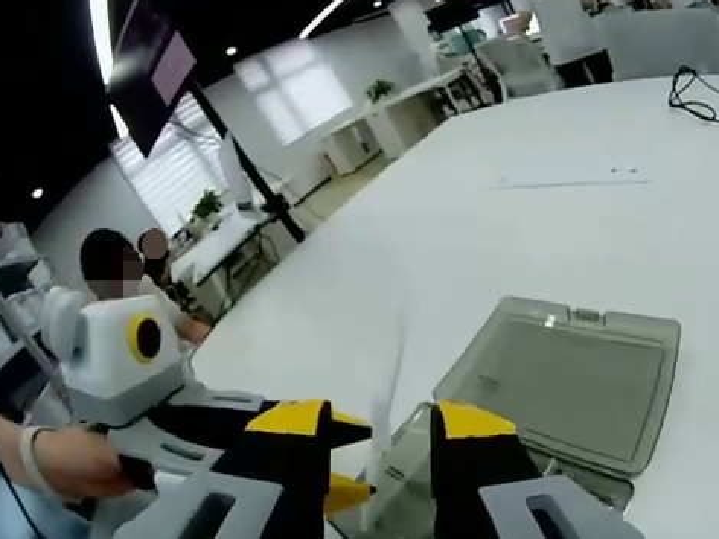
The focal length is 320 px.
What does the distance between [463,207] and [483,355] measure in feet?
1.062

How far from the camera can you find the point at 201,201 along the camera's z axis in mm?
3004

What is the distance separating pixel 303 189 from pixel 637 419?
16.718 feet

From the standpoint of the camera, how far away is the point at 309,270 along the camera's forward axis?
65.4 cm

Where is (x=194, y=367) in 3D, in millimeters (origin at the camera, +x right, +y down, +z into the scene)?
(-355, 210, 604)

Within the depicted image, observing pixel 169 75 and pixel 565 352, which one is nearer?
pixel 565 352

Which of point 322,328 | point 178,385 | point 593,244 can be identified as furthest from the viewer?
point 322,328

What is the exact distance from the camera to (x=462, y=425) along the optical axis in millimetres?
90

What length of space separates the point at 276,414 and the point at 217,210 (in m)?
3.400

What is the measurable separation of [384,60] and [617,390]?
246.51 inches

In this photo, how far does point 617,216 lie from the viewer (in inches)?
11.11

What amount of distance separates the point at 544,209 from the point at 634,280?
0.184 m

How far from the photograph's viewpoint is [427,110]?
3.691m

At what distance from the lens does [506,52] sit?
161.4 cm

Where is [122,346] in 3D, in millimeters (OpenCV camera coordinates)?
(-122, 40, 130)

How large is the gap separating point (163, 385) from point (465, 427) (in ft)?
0.548

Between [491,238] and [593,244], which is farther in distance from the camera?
[491,238]

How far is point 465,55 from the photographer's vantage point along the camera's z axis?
9.742 ft

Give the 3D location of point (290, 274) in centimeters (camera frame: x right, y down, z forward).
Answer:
(-15.1, 1.2, 69.3)

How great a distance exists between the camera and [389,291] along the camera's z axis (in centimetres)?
43.5

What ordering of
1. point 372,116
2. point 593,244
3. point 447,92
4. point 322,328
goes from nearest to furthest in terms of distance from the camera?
point 593,244 → point 322,328 → point 447,92 → point 372,116

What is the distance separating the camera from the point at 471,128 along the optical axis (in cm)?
84.5

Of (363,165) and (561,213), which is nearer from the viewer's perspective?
(561,213)
